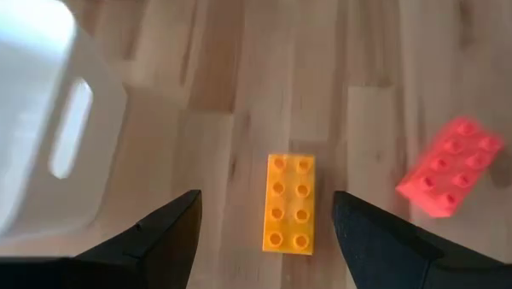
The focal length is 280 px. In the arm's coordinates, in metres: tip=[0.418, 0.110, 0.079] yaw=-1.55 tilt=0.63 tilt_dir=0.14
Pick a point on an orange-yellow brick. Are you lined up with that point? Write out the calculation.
Orange-yellow brick: at (289, 203)
Going straight down, the gripper lands at: (272, 216)
Error right in the image ≈ 0.011 m
Error up in the image ≈ 0.008 m
Image right, in the arm's axes = (cos(yaw), sin(yaw)) = (cos(-1.55), sin(-1.55)) = (0.021, -1.000)
Image up, in the arm's axes = (-sin(yaw), cos(yaw)) = (1.000, 0.021)
Move = error right × image right + error up × image up = 0.011 × (0.021, -1.000) + 0.008 × (1.000, 0.021) = (0.008, -0.011) m
New position = tip + move = (0.418, 0.110) + (0.008, -0.011) = (0.426, 0.099) m
Length of the move = √(0.008² + (-0.011)²) = 0.014 m
Lined up (within 0.02 m)? 0.014 < 0.02, so yes
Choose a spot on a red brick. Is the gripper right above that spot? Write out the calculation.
Red brick: at (450, 167)
Going straight down, the gripper lands at: (272, 216)
Error right in the image ≈ 0.114 m
Error up in the image ≈ 0.030 m
Image right, in the arm's axes = (cos(yaw), sin(yaw)) = (cos(-1.55), sin(-1.55)) = (0.021, -1.000)
Image up, in the arm's axes = (-sin(yaw), cos(yaw)) = (1.000, 0.021)
Move = error right × image right + error up × image up = 0.114 × (0.021, -1.000) + 0.030 × (1.000, 0.021) = (0.032, -0.113) m
New position = tip + move = (0.418, 0.110) + (0.032, -0.113) = (0.450, -0.003) m
Length of the move = √(0.032² + (-0.113)²) = 0.117 m
Lined up (within 0.02 m)? 0.117 ≥ 0.02, so no
